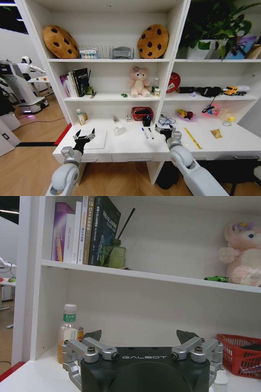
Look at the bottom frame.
Query: closest to cam between the surface at (104,287) and the white cap seen at (70,307)? Answer in a sentence.
Result: Out of the surface at (104,287) and the white cap seen at (70,307), closest to the camera is the white cap seen at (70,307).
Query: closest to cam between the surface at (61,208) and the surface at (3,333)? Answer in a sentence.
Result: Out of the surface at (61,208) and the surface at (3,333), closest to the camera is the surface at (61,208).
Query: closest to cam between the surface at (190,268) and the surface at (1,298)? Answer in a sentence.
Result: Out of the surface at (190,268) and the surface at (1,298), closest to the camera is the surface at (190,268).
